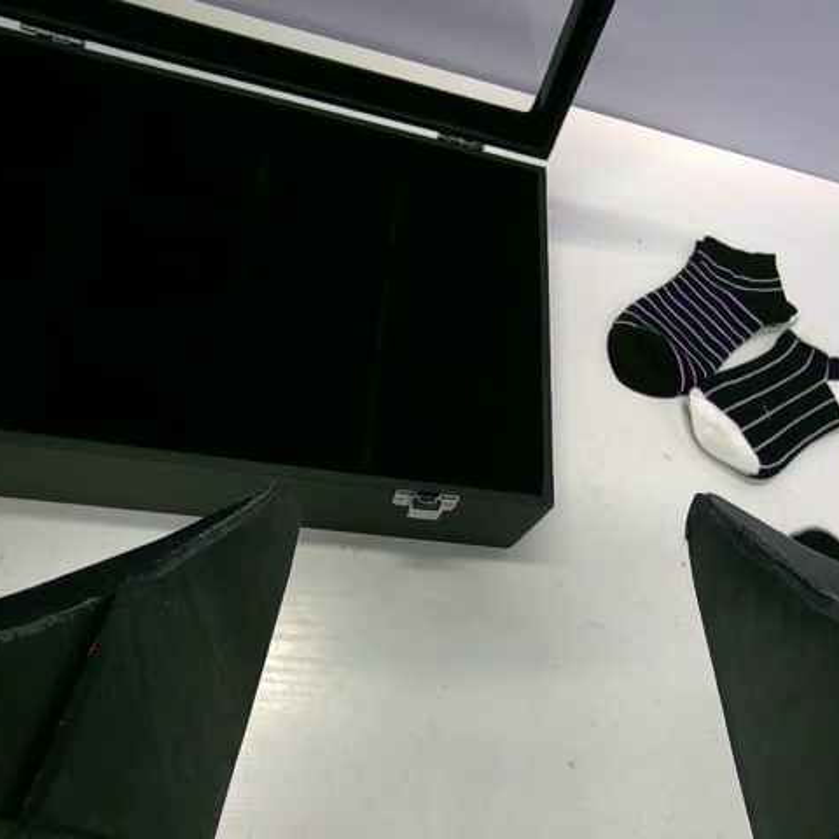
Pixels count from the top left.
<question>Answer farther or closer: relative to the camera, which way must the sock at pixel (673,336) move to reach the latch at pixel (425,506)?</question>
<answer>Closer.</answer>
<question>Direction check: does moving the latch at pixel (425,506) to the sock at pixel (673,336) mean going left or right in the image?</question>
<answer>Right.</answer>
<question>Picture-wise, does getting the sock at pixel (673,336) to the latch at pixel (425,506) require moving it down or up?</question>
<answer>Down.</answer>
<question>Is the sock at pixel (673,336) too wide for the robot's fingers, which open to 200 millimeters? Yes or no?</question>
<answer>No.</answer>
